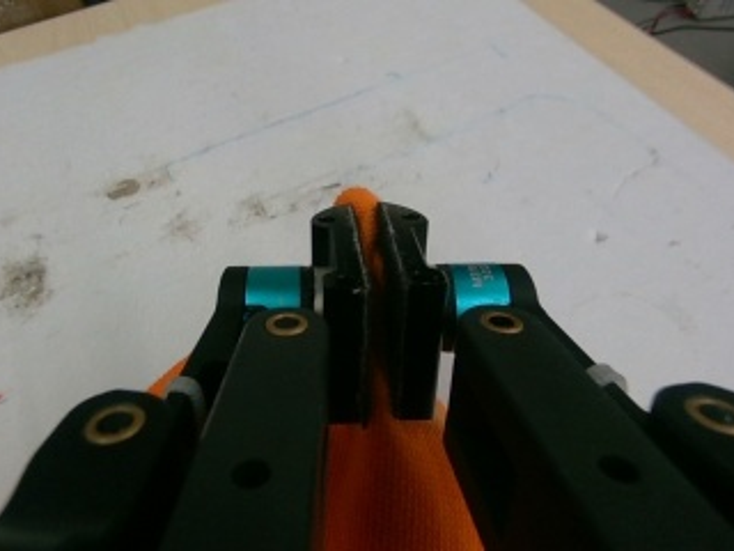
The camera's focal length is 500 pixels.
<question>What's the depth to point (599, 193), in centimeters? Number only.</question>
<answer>25.3</answer>
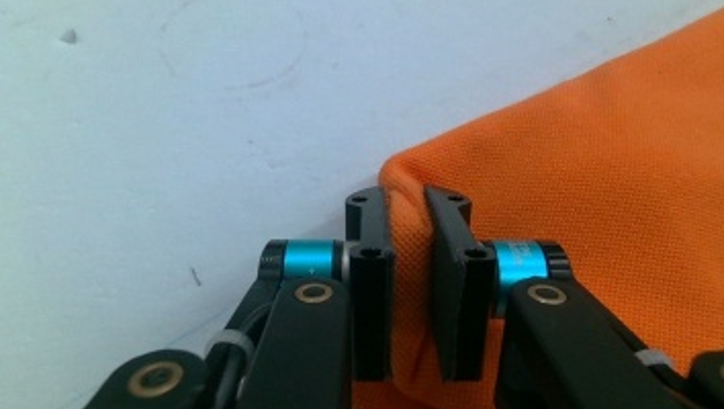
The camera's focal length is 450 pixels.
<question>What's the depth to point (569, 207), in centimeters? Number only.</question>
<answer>10.4</answer>
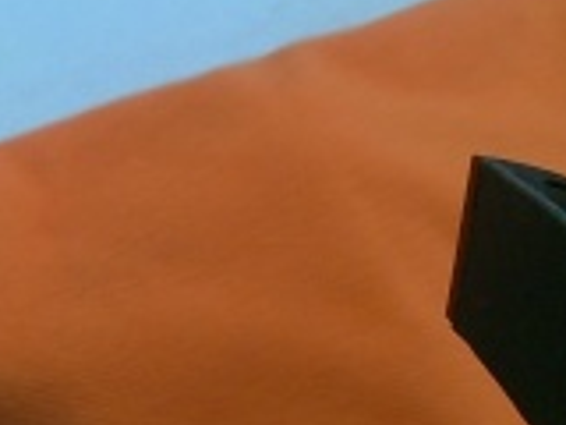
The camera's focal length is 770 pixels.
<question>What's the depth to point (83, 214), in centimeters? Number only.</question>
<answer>13.6</answer>
